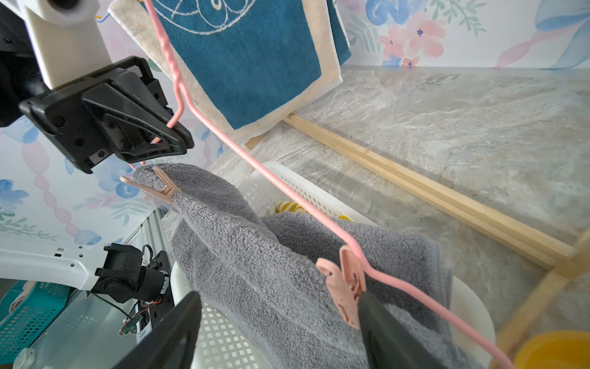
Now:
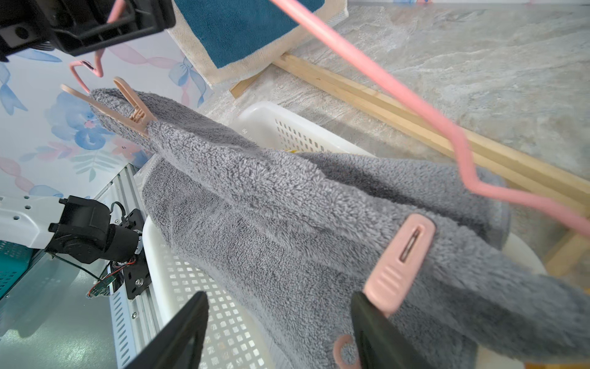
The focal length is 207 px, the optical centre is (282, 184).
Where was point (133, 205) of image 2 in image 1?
[159, 247]
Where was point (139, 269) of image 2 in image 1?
[164, 308]
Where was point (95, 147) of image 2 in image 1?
[131, 195]
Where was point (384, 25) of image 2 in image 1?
[375, 87]
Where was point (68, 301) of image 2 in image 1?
[99, 339]
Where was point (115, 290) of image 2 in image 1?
[142, 328]
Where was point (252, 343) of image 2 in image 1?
out of view
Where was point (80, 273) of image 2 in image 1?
[111, 311]
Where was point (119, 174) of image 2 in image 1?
[148, 218]
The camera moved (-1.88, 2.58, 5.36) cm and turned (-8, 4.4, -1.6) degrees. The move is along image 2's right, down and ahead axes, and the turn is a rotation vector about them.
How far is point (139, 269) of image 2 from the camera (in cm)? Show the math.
Match in image 1: (164, 308)
Lens distortion: small, but non-square pixels can throw off triangulation
Depth by eye ≈ 40.4 cm
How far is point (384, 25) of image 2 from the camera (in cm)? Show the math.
Match in image 1: (375, 87)
Lens distortion: small, but non-square pixels can throw off triangulation
Depth by eye ≈ 44.1 cm
